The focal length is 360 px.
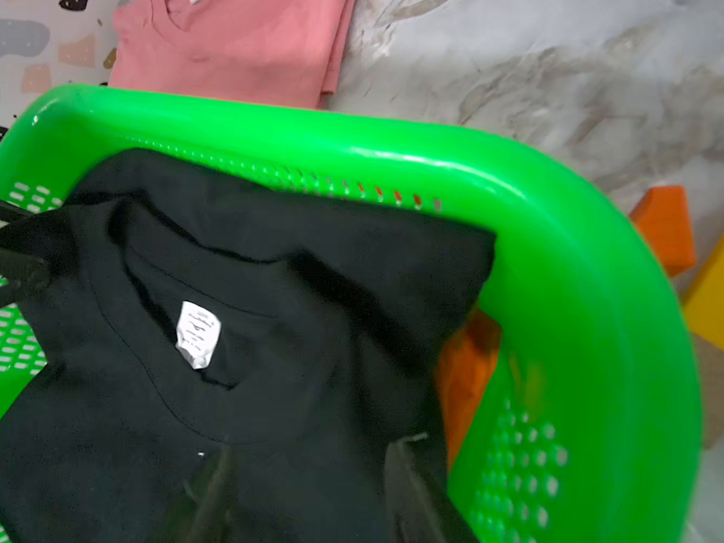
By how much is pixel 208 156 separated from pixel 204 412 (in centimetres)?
13.3

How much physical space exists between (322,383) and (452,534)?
3.78 inches

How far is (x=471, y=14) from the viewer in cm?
23.6

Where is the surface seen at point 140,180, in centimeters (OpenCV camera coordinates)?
(-14.1, -5.4, 21.1)

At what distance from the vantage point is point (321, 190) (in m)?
0.163

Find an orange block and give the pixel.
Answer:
[666, 226]

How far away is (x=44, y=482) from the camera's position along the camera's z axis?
0.607 feet

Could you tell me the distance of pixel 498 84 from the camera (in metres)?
0.219

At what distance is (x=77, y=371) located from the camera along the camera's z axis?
0.207 metres

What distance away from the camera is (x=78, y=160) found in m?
0.237

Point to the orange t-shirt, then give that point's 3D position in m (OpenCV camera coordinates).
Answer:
[469,372], at (0.047, 0.042, 0.176)

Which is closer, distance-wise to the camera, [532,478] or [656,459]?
[656,459]

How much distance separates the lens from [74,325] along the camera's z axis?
0.201 m

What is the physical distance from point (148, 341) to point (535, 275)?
0.656ft

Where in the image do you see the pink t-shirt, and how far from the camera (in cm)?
[246,40], 28.1 cm

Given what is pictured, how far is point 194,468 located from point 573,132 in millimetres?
257

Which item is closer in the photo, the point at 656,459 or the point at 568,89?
the point at 656,459

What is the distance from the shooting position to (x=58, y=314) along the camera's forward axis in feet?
0.654

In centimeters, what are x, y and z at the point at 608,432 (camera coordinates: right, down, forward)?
(5.4, 3.3, 9.2)

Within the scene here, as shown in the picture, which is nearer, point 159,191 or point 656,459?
point 656,459
